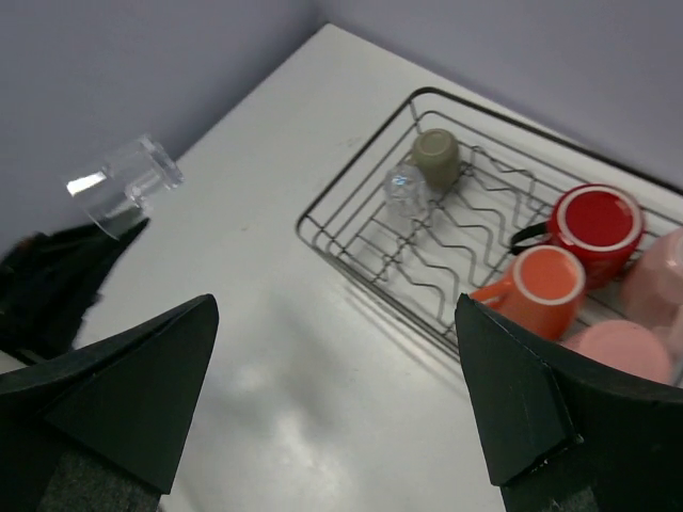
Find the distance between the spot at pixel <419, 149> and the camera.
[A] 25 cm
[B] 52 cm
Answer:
[B] 52 cm
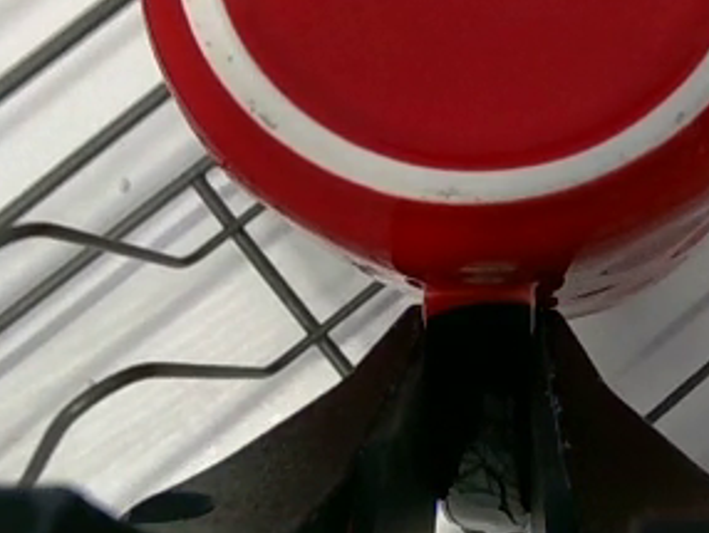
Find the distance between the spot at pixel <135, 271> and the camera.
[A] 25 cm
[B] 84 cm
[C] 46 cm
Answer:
[A] 25 cm
